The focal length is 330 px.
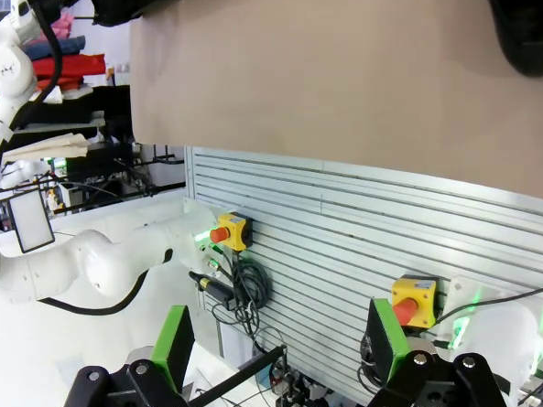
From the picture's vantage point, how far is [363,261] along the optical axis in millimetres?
645

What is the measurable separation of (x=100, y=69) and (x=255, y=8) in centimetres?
156.6

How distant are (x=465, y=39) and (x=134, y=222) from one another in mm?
1095

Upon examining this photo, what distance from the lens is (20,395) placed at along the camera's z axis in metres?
1.027

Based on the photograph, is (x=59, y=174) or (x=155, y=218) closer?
(x=155, y=218)

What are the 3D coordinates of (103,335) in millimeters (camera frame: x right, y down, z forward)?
(-816, 632, 1382)

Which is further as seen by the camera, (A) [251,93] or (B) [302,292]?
(B) [302,292]

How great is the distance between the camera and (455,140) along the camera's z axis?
0.352 meters

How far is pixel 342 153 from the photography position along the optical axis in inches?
18.52

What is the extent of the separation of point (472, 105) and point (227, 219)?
0.648 meters

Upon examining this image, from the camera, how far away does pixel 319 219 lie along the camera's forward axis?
705mm

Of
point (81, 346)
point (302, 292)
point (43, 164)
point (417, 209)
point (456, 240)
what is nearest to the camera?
point (456, 240)

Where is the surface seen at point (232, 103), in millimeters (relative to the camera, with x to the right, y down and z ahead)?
(-75, -189, 609)

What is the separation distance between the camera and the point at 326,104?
46.8 centimetres

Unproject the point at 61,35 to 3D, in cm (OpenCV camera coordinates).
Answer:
(-125.7, -102.3, 153.3)

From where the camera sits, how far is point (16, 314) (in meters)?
1.135

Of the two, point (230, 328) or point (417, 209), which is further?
point (230, 328)

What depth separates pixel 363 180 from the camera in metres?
0.611

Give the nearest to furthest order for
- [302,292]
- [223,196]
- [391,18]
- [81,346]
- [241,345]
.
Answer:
[391,18] → [302,292] → [223,196] → [241,345] → [81,346]

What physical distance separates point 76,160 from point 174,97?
2.452 meters

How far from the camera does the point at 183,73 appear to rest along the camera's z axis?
2.298 ft

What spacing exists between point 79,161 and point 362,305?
2.855 meters

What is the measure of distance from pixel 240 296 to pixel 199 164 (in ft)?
1.342
